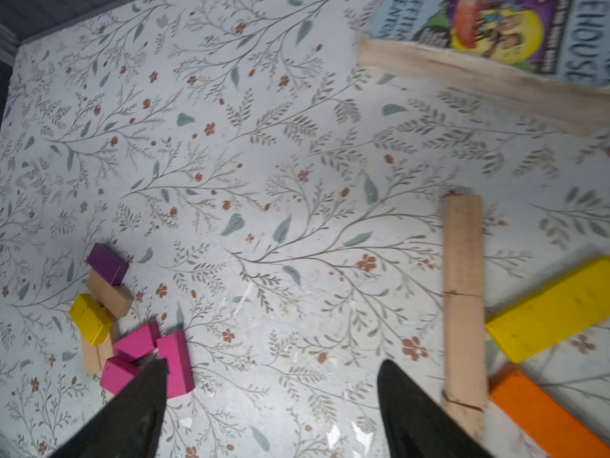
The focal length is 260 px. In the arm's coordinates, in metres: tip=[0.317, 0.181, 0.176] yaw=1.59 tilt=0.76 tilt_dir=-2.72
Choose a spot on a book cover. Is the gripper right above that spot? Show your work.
Book cover: pixel (515, 36)
Spot straight below the gripper: (336, 323)
Gap right in the image ~ 0.155 m
Gap up in the image ~ 0.211 m
Image right, in the arm's axes = (cos(yaw), sin(yaw)) = (cos(1.59), sin(1.59)) = (-0.019, 1.000)
Image up, in the arm's axes = (-sin(yaw), cos(yaw)) = (-1.000, -0.019)
Move = gap right * image right + gap up * image up = 0.155 * (-0.019, 1.000) + 0.211 * (-1.000, -0.019) = (-0.214, 0.151) m
Target = tip + move = (0.317, 0.181) + (-0.214, 0.151) = (0.103, 0.332) m
Length of the move = sqrt((-0.214)**2 + 0.151**2) = 0.262 m
Lined up (within 0.02 m)? 0.262 >= 0.02, so no
